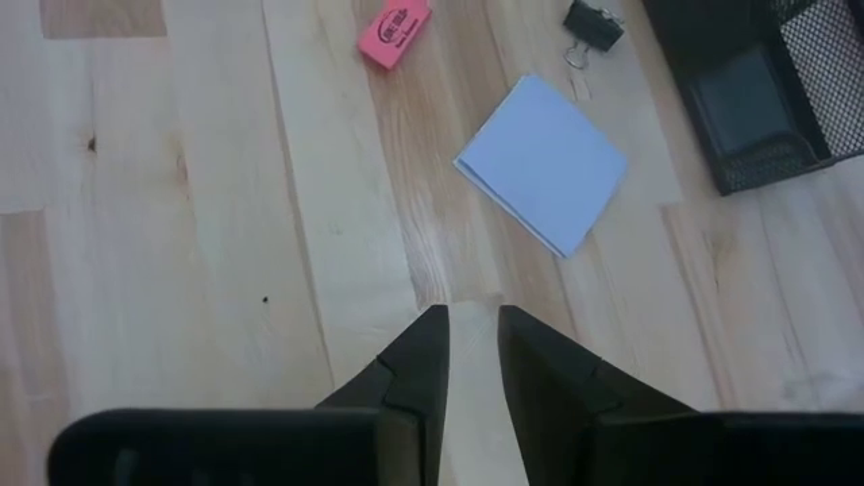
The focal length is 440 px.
Operator: quick check: gripper to the left of the eraser at 388,35? True or false?
Robot: False.
Operator: Will a move to the left bring the gripper farther from the black organizer at 763,54? True or false?
Robot: True.
